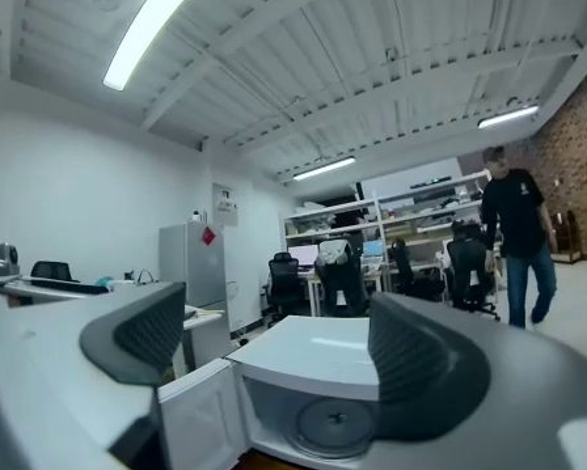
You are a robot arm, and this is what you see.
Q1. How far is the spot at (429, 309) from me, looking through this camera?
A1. 6.6 centimetres, roughly.

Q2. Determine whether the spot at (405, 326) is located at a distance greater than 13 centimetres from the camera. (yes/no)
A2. no

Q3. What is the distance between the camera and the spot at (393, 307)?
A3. The spot at (393, 307) sits about 7.1 centimetres away.

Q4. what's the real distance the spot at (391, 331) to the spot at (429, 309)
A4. Around 1.6 centimetres.

